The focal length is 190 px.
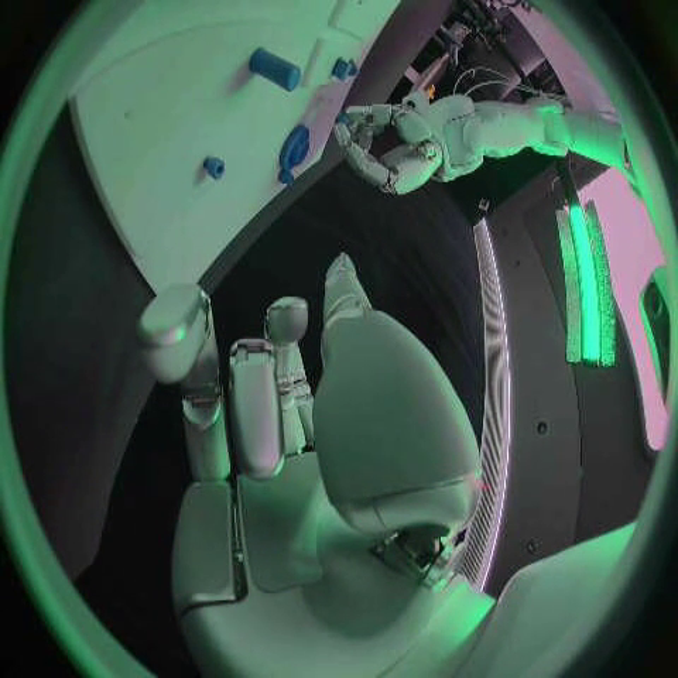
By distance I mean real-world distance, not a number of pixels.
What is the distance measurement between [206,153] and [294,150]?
0.522ft

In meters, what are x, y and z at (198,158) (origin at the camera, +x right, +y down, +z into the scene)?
(-0.105, -0.111, 0.099)

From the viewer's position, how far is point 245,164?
0.531 feet

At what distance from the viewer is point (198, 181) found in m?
0.115

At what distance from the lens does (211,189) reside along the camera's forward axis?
138mm

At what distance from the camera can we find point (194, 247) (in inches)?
6.53

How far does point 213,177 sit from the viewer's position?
0.111 meters

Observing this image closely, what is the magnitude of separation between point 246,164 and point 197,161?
79mm

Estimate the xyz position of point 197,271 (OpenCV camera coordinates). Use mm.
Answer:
(-174, -68, 199)

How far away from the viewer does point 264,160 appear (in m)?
0.191

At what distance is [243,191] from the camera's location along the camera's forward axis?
19.6 centimetres

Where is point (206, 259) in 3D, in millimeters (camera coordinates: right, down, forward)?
(-166, -83, 208)

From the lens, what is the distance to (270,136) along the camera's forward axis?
0.543 feet

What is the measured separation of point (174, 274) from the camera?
0.155 metres
